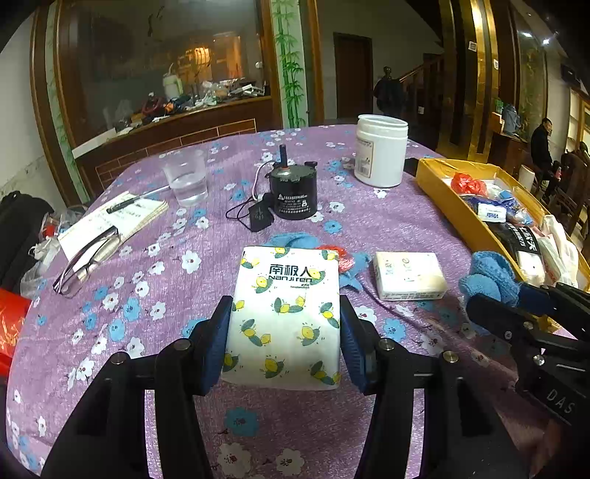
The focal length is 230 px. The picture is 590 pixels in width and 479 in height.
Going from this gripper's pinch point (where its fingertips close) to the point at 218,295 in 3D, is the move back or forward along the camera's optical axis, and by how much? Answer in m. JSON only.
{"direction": "forward", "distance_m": 0.068}

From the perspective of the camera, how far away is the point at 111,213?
0.342 metres

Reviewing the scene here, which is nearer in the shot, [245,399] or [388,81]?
[245,399]

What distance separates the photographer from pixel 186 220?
30.2 cm

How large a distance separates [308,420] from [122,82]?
161.7 cm

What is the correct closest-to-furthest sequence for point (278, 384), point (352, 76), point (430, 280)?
point (278, 384) < point (430, 280) < point (352, 76)

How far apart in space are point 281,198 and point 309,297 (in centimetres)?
18.0

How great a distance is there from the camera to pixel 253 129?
1.098m

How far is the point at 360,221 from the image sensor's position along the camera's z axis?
0.264 metres

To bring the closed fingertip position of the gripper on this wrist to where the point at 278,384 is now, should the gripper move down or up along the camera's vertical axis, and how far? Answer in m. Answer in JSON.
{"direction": "down", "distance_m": 0.027}

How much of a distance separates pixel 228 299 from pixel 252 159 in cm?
39.7

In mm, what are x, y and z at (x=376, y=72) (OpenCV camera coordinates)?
(2047, -3706, 3645)

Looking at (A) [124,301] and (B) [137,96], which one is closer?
(A) [124,301]

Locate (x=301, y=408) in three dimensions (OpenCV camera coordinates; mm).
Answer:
(12, 108, 118)

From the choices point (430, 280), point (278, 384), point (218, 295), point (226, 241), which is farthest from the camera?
point (226, 241)

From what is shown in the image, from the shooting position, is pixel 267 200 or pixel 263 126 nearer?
pixel 267 200

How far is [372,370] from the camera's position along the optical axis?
6.6cm

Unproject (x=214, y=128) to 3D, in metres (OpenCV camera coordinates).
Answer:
(-0.353, -0.576, 1.023)

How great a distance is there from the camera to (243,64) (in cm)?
96.9

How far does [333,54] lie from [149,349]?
203.61 inches

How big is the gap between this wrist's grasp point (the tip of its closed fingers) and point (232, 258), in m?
0.117

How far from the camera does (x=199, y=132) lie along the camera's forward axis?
1.009 meters

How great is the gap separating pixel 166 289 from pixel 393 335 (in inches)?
8.43

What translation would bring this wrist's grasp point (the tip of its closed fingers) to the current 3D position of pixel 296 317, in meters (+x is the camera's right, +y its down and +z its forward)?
(0.006, 0.000, -0.031)

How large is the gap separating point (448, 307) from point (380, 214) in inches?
5.81

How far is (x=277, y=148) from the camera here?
505 mm

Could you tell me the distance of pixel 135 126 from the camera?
0.945 meters
